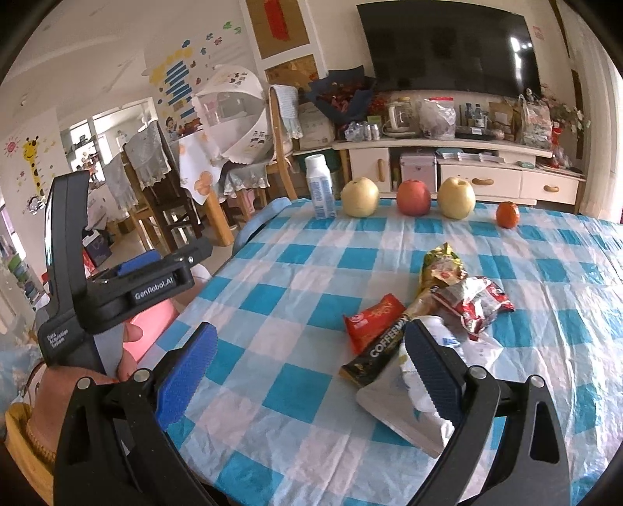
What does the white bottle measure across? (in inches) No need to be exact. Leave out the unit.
2

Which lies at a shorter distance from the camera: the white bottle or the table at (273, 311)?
table

